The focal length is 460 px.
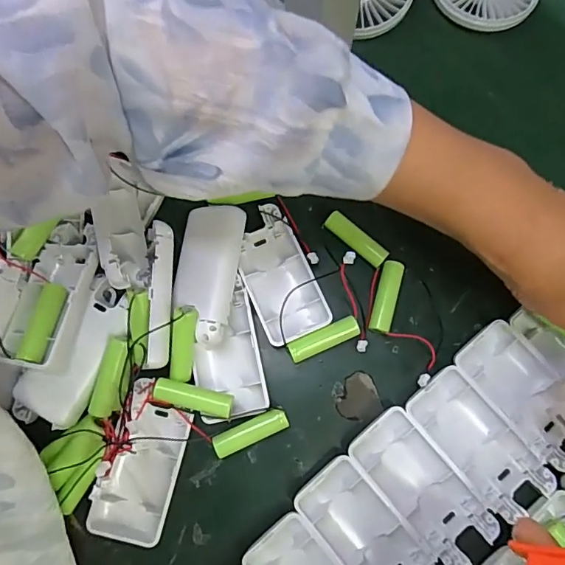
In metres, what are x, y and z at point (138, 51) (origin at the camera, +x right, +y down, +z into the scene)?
(-0.059, -0.094, 0.187)

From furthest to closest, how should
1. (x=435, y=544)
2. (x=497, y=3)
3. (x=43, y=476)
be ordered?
(x=497, y=3) → (x=435, y=544) → (x=43, y=476)

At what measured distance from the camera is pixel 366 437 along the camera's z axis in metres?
0.29

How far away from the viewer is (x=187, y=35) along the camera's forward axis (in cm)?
19.1

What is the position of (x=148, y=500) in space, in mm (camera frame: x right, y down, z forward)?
(-86, 139, 293)

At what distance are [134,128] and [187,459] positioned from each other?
0.21 m

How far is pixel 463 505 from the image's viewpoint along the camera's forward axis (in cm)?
28.8

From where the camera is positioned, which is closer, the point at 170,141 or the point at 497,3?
the point at 170,141

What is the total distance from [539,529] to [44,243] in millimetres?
336

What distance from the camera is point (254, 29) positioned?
194 mm

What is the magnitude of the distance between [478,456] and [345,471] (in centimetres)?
8.6

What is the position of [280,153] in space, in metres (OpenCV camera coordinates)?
(-0.001, -0.059, 0.208)

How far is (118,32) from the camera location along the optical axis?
0.18 metres

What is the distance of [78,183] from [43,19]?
0.06 metres

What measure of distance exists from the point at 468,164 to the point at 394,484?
0.20 meters

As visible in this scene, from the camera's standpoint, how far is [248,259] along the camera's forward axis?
329 millimetres

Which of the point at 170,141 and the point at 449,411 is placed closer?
the point at 170,141

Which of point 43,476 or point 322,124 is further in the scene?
point 43,476

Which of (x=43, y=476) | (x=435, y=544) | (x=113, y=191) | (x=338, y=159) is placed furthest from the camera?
(x=113, y=191)

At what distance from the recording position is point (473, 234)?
23.2cm

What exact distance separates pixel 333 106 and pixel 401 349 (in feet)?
0.59

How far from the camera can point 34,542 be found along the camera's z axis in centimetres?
23.5

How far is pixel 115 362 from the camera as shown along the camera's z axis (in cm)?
28.4
